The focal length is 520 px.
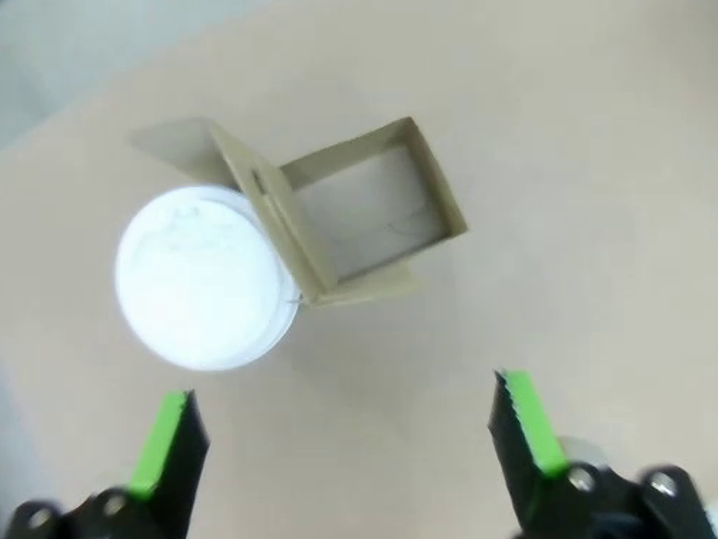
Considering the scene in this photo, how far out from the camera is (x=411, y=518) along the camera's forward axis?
1.330ft

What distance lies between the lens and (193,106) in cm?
41.2

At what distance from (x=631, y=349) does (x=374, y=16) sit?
0.354 metres

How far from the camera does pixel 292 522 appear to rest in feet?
1.350

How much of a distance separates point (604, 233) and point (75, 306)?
463mm

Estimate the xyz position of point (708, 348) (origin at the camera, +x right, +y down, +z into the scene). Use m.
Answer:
(0.313, 0.071, 0.387)

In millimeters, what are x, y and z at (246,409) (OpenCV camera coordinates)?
(-92, 116, 412)

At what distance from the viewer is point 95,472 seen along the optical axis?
16.63 inches

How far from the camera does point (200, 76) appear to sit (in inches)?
16.18

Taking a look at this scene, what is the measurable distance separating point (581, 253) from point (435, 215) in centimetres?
12.4

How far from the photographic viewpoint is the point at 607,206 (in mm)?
392

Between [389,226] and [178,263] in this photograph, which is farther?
[389,226]

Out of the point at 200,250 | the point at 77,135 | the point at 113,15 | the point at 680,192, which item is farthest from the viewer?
the point at 113,15

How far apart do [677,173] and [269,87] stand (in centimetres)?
35.8

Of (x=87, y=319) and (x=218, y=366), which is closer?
(x=218, y=366)

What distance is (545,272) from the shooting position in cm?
39.6

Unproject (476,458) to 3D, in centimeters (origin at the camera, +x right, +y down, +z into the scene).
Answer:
(9.8, 15.5, 40.1)

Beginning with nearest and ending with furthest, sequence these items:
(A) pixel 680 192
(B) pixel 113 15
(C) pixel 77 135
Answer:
1. (A) pixel 680 192
2. (C) pixel 77 135
3. (B) pixel 113 15

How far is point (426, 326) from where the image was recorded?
40.3 cm

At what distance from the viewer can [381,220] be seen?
1.325 ft

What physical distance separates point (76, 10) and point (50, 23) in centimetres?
11.0

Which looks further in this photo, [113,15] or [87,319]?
[113,15]

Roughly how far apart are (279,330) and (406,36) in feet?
0.931
